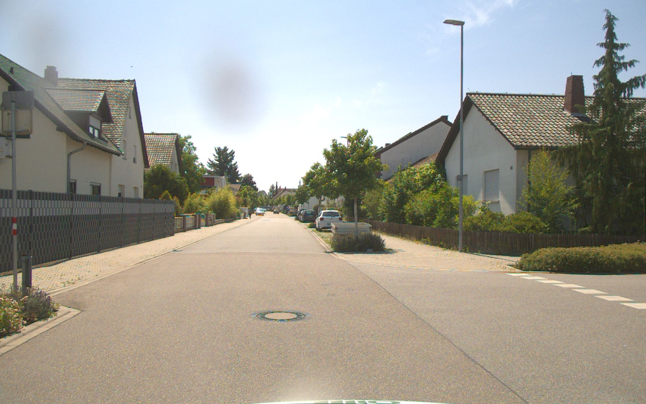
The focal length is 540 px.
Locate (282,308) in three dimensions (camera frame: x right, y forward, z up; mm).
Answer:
(-728, 8534, -1640)

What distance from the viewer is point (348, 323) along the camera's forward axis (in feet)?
24.9

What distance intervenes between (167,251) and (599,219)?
627 inches

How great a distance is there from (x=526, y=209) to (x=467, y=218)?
254 centimetres

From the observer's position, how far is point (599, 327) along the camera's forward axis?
24.8 ft

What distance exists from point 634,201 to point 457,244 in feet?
20.2

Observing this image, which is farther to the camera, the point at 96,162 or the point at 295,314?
the point at 96,162

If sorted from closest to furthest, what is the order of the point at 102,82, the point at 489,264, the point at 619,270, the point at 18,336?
the point at 18,336
the point at 619,270
the point at 489,264
the point at 102,82

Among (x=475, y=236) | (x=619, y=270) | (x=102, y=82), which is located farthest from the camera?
(x=102, y=82)

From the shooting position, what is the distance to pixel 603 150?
19240mm

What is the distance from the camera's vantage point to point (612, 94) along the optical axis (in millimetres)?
19058

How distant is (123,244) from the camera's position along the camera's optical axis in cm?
2127

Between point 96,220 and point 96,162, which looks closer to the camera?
point 96,220

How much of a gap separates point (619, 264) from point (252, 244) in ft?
51.1

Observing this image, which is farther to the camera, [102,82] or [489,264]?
[102,82]

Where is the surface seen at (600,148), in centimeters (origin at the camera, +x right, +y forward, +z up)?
(947, 1894, 168)

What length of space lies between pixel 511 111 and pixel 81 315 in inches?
832

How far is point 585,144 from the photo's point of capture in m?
19.9

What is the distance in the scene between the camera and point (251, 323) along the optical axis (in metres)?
7.42

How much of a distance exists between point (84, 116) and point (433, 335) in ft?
80.0

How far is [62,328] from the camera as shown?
23.9 feet

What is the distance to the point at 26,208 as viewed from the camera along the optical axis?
44.0 ft

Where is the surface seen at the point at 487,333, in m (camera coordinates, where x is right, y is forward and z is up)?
(2.04, 6.97, -1.64)
